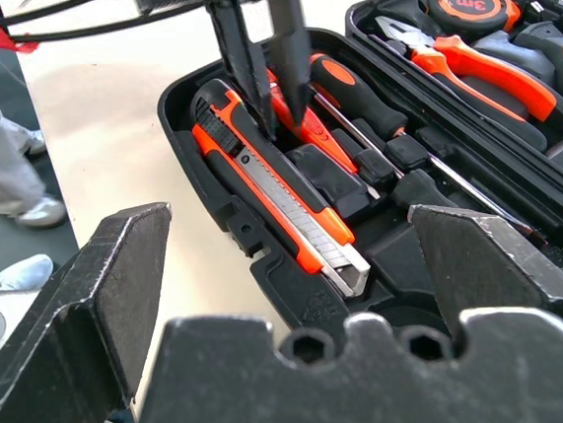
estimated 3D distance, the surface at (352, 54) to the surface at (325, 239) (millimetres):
135
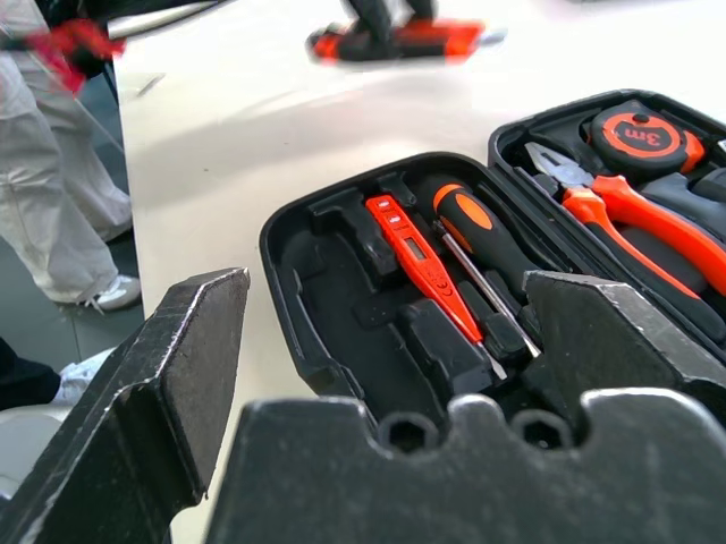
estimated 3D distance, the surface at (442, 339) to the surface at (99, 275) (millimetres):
1163
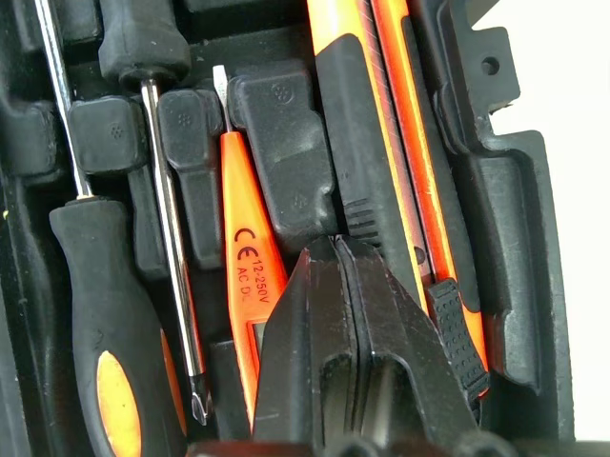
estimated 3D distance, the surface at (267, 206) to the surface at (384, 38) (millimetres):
56
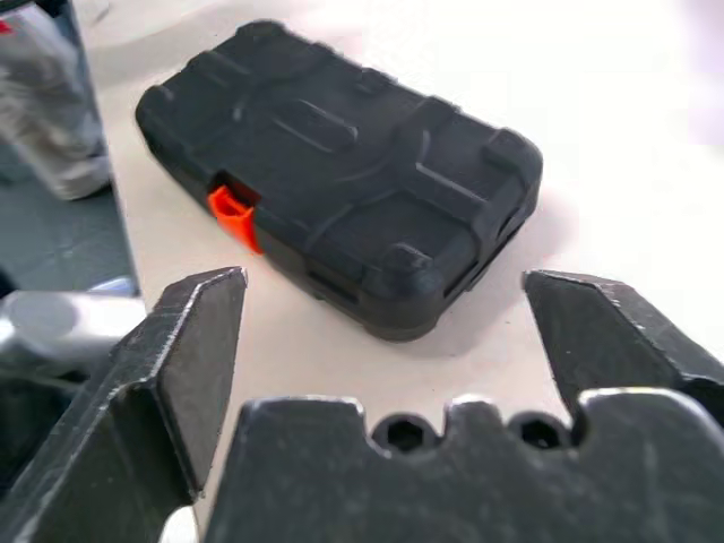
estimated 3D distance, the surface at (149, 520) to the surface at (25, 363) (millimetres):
421
